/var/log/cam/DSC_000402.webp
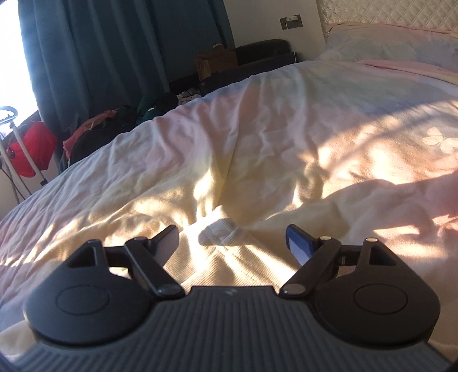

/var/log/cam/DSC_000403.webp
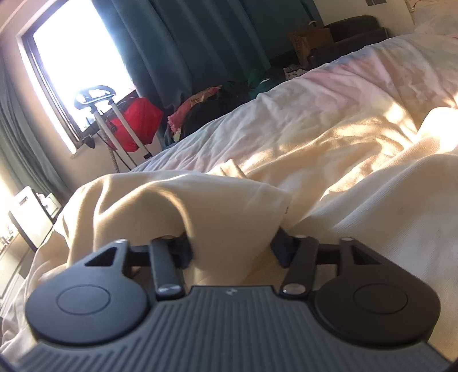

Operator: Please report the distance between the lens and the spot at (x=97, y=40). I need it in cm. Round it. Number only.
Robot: 119
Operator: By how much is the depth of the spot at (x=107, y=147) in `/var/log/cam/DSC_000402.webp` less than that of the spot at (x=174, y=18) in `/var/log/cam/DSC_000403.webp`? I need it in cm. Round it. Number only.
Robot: 71
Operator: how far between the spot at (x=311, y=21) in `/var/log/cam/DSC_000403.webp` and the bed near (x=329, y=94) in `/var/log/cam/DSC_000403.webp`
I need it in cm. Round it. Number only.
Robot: 151
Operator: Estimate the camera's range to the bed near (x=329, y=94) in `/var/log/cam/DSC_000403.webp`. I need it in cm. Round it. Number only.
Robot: 37
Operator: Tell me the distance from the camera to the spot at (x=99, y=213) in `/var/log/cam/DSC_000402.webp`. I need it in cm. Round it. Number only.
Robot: 26
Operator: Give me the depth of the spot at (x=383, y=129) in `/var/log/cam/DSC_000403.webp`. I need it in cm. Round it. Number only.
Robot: 22
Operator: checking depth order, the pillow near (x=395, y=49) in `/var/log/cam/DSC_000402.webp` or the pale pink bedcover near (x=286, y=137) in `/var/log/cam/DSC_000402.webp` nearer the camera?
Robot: pale pink bedcover
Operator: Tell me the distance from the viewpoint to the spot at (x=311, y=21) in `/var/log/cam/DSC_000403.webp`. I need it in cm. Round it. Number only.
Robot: 130
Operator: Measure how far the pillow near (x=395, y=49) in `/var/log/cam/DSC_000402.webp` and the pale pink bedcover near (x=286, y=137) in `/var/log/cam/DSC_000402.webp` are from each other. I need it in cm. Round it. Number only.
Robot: 63
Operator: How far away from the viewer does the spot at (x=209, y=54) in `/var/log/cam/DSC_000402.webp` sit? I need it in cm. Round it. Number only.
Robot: 127
